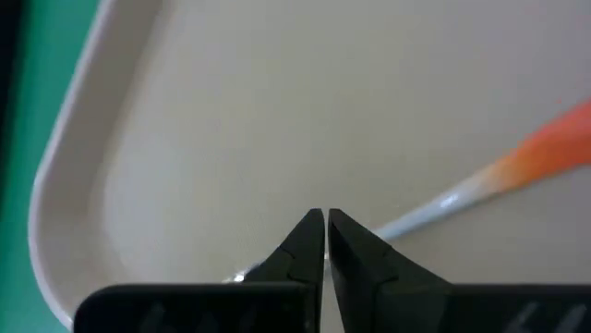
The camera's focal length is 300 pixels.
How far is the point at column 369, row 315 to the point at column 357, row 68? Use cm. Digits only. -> 11
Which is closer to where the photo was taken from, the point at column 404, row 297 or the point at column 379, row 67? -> point at column 404, row 297
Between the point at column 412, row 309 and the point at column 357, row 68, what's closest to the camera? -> point at column 412, row 309
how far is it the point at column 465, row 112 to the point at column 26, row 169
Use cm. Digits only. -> 29
